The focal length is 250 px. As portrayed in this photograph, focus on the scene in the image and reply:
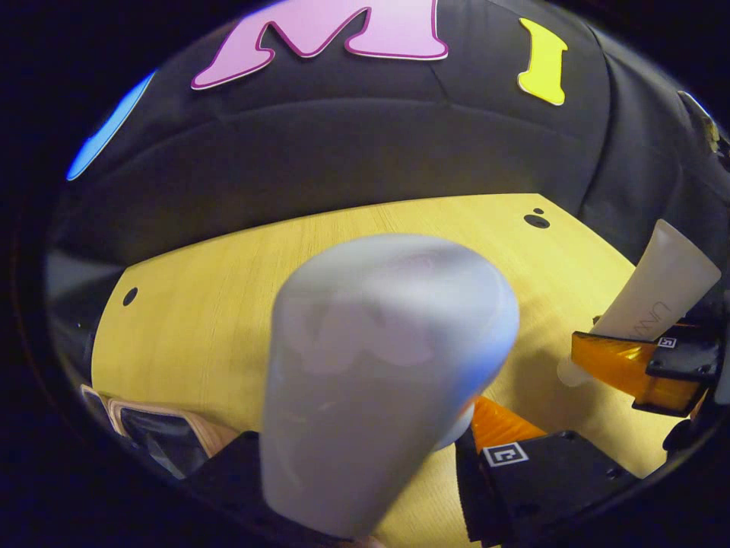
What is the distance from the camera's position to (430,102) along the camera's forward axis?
27.1 cm

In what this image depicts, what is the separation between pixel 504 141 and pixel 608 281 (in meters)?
0.346

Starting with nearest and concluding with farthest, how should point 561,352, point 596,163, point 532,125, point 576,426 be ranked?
point 576,426 < point 561,352 < point 532,125 < point 596,163

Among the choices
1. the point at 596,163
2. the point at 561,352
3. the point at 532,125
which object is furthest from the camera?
the point at 596,163

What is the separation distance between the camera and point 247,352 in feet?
0.784

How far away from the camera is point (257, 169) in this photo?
0.320m

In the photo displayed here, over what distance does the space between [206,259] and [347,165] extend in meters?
0.307

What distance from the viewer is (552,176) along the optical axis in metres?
0.411

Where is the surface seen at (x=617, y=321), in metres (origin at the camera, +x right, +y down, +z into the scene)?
(0.180, 0.039, 0.101)

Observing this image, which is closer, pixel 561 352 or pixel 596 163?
pixel 561 352

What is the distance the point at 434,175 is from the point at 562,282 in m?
0.299

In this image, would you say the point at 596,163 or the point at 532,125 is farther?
the point at 596,163

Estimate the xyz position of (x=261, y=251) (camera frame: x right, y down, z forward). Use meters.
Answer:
(-0.170, -0.042, 0.373)

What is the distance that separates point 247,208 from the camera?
0.378m

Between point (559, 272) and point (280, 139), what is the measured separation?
1.530 ft

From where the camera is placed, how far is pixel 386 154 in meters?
0.347

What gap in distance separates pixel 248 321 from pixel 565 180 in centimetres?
74.8

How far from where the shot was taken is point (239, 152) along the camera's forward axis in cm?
28.5

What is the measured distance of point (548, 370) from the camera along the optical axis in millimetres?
177

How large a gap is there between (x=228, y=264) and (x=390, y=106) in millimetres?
368

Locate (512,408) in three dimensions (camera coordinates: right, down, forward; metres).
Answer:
(0.126, 0.139, 0.157)

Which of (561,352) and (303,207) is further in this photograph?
(303,207)

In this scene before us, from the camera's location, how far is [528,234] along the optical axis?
349mm
